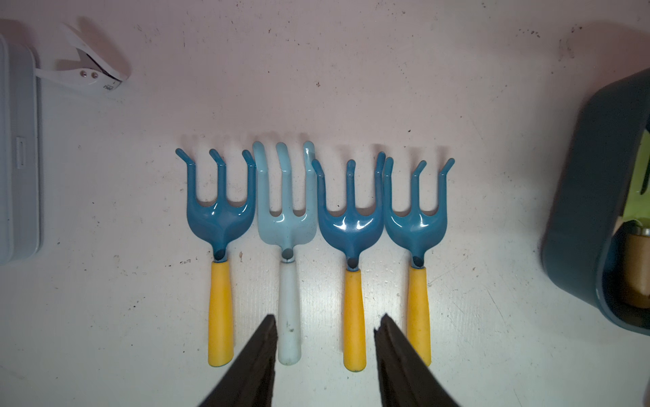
Input: distance camera point (344, 280)
Output: 24.6 cm.
Input: I'd like the distance from the camera to point (381, 332).
Output: 8.9 cm.
Input: Checking: how far is point (344, 280) from point (381, 332)?
Output: 16.0 cm.
